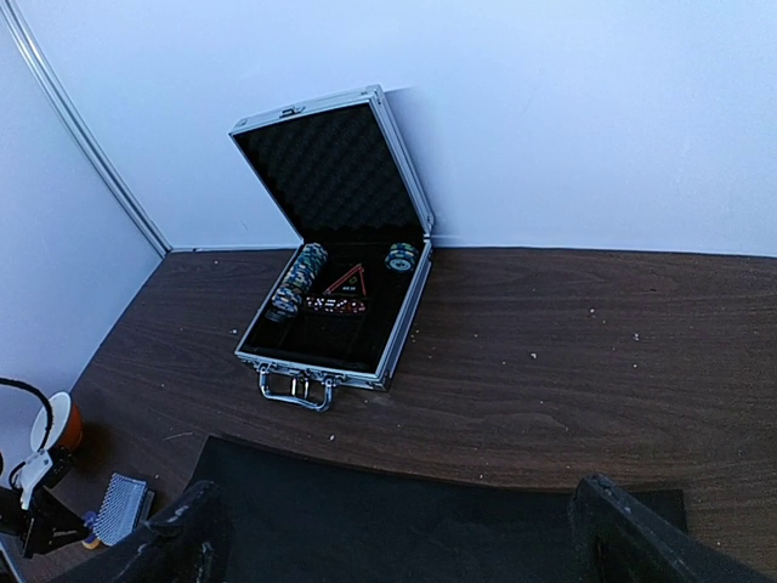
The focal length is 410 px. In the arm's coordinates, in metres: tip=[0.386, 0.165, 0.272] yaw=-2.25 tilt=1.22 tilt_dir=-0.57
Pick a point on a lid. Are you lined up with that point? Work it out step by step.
Lid: pixel (328, 157)
Where the gripper would land if lowered straight down: (493, 580)
Gap right in the image ≈ -0.103 m
Gap up in the image ≈ 0.406 m
Image right, in the arm's axes = (cos(yaw), sin(yaw)) = (cos(-2.25), sin(-2.25)) = (-0.628, -0.778)
Image up, in the arm's axes = (-sin(yaw), cos(yaw)) = (0.778, -0.628)
Move = gap right × image right + gap up × image up = -0.103 × (-0.628, -0.778) + 0.406 × (0.778, -0.628) = (0.381, -0.175) m
Goal = tip + move = (0.386, 0.165) + (0.381, -0.175) = (0.767, -0.010) m
Length of the move = √(0.381² + (-0.175)²) = 0.419 m
Lined up (within 0.02 m)? 0.419 ≥ 0.02, so no
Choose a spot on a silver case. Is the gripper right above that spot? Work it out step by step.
Silver case: pixel (300, 373)
Where the gripper would land if lowered straight down: (493, 580)
Gap right in the image ≈ -0.182 m
Gap up in the image ≈ 0.227 m
Image right, in the arm's axes = (cos(yaw), sin(yaw)) = (cos(-2.25), sin(-2.25)) = (-0.628, -0.778)
Image up, in the arm's axes = (-sin(yaw), cos(yaw)) = (0.778, -0.628)
Move = gap right × image right + gap up × image up = -0.182 × (-0.628, -0.778) + 0.227 × (0.778, -0.628) = (0.291, -0.001) m
Goal = tip + move = (0.386, 0.165) + (0.291, -0.001) = (0.677, 0.164) m
Length of the move = √(0.291² + (-0.001)²) = 0.291 m
Lined up (within 0.02 m)? 0.291 ≥ 0.02, so no
